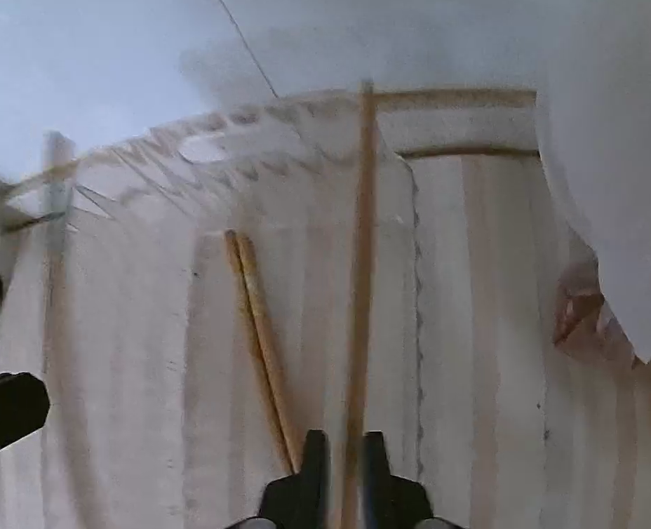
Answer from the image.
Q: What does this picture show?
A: It shows black gripper fingers by a long brown stick, with two more thin sticks lying on a pale striped surface.
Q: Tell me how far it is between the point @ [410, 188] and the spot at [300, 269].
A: 3.2 inches.
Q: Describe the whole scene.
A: A pair of black gripper fingers is at the bottom of the view, with a long thin brown stick running up from between them. Two shorter tan sticks lie close together to the left on a pale striped surface, with some clear plastic around them. A smooth white shape is at the upper right, and a pale bluish area lies along the top.
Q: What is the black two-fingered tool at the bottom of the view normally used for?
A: It is used for gripping and picking up objects.
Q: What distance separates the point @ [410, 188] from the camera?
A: 10.0 inches.
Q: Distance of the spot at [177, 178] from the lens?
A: 11.5 inches.
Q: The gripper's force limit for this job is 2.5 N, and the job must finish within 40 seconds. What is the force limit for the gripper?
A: The gripper's force limit is 2.5 N.
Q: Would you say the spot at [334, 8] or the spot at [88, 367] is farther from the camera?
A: The spot at [88, 367].
